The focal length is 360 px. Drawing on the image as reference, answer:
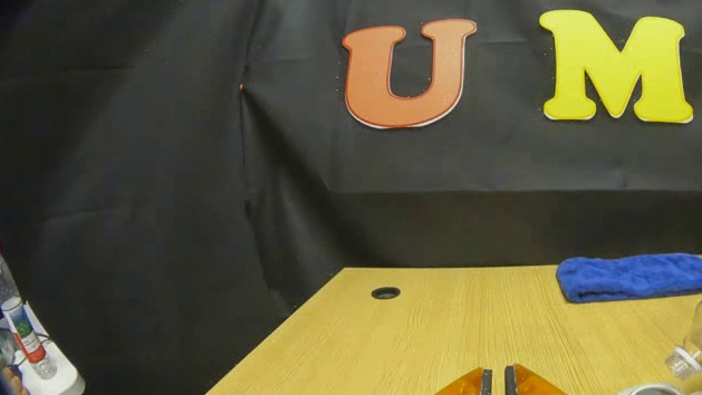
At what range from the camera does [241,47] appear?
825mm

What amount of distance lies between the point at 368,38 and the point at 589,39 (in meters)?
0.492

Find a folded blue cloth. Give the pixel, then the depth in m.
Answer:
(640,276), 0.438 m

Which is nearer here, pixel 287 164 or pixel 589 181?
pixel 589 181

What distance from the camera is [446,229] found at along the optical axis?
708 mm

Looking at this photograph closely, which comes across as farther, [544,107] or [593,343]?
[544,107]

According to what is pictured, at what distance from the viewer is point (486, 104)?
669 mm

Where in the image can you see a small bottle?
[16,307]

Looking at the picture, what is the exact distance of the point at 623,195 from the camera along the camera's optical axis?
551 mm

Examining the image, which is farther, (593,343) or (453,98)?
(453,98)

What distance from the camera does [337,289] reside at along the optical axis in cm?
66.0

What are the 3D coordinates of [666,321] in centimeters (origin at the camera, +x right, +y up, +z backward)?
(41.8, -19.9, -31.7)

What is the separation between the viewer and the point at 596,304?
1.411 ft

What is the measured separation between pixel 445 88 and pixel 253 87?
18.48 inches

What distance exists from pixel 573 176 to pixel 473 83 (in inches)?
11.96

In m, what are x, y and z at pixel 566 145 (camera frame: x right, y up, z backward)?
(0.414, 0.127, -0.603)

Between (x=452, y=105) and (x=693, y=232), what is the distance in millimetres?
624

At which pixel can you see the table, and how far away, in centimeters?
[362,363], 38.8 centimeters

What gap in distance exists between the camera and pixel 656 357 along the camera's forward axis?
25.4 cm

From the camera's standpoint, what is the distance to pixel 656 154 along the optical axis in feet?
1.692
